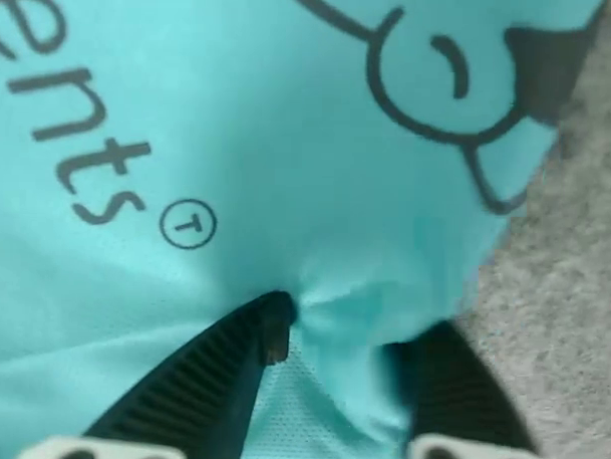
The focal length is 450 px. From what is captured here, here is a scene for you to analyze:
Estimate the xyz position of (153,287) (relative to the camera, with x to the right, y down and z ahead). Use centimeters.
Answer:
(-4.0, 1.5, 11.9)

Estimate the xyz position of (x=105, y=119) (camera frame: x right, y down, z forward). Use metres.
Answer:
(-0.042, -0.023, 0.097)

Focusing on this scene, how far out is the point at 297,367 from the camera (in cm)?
12.9

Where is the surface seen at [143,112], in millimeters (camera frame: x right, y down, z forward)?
(-34, -25, 97)

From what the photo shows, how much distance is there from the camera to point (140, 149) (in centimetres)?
10.1

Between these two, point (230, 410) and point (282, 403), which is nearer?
point (230, 410)

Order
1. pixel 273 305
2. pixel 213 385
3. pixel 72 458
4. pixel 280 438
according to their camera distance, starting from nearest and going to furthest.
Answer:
1. pixel 72 458
2. pixel 213 385
3. pixel 273 305
4. pixel 280 438

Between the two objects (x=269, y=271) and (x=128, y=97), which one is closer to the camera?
(x=128, y=97)

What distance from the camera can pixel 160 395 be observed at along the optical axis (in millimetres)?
89

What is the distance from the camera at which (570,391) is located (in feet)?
0.477

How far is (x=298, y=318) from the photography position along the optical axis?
0.123m

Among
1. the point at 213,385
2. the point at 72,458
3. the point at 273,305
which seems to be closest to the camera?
the point at 72,458

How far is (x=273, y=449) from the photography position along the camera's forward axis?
5.45 inches

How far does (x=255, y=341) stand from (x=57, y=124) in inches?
2.56

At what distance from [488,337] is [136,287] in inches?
3.81

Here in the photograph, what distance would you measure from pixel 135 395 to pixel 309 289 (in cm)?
4.9

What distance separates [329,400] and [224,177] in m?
0.074

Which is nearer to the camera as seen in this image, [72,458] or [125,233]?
[72,458]

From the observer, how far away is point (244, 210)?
109mm

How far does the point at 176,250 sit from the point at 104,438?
0.153 feet

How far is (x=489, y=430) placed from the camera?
81 mm

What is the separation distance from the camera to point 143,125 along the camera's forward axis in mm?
98

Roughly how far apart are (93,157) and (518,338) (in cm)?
12.0
